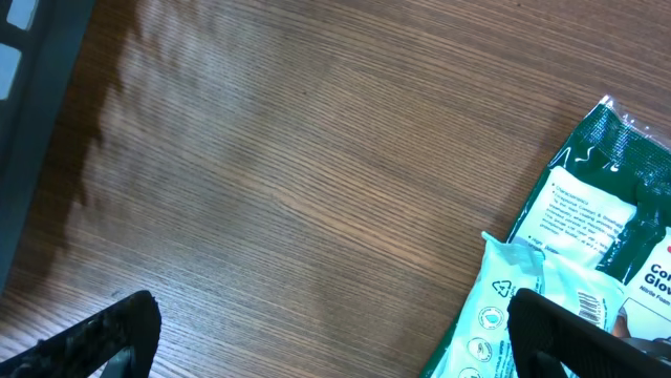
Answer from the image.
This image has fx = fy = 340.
1. How far in front of the tool tip does the package @ (520,267) sit along the gripper's pointing direction, ignoring sideways offset?
The package @ (520,267): 74 millimeters.
2. If I'm the end effector, what's the offset to the barcode from my fingertips?
138 millimeters to the right, 66 millimeters down and 64 millimeters forward to get there.
3. For alignment with the package @ (520,267), is a left correction of the hand required? (yes/no)
no
